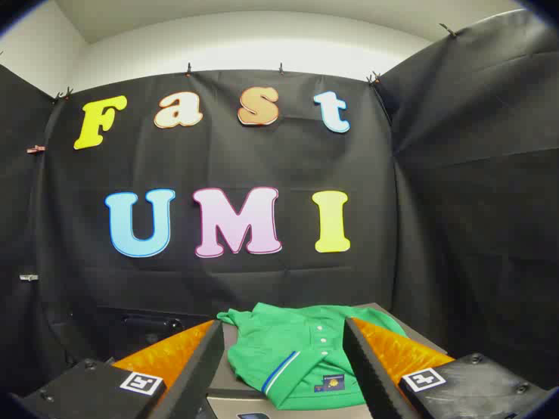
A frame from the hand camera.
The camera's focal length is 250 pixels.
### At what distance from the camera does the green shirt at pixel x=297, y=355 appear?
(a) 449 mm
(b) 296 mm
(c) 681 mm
b

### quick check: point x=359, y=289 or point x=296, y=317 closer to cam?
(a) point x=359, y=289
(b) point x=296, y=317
b

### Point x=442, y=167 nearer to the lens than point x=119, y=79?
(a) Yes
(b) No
a

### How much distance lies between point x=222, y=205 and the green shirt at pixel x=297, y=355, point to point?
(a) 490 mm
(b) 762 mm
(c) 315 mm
b

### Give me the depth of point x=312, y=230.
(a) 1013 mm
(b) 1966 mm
a

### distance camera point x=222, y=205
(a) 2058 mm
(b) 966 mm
b

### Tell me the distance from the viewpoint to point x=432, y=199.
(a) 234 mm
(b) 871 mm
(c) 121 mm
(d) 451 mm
b

